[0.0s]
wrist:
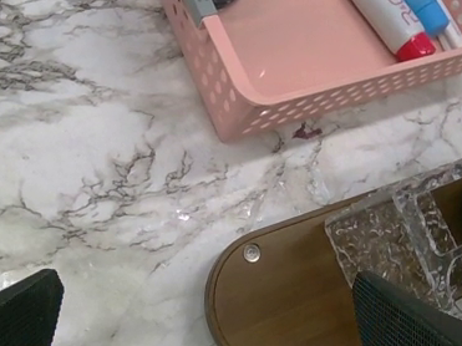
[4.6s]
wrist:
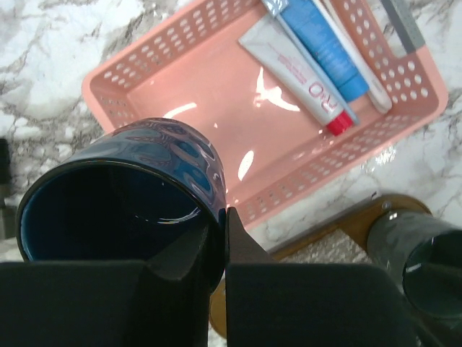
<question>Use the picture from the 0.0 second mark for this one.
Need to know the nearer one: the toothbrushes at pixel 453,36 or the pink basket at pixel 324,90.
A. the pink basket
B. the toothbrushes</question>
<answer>A. the pink basket</answer>
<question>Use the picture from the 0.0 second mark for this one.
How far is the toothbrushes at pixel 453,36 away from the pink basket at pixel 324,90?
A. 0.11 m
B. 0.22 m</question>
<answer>B. 0.22 m</answer>
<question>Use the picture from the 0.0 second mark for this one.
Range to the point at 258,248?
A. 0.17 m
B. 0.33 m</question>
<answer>B. 0.33 m</answer>
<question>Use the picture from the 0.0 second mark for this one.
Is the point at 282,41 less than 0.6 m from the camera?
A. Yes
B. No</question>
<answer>A. Yes</answer>
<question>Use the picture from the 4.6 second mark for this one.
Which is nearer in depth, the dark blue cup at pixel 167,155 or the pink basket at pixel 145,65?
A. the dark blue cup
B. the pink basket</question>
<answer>A. the dark blue cup</answer>
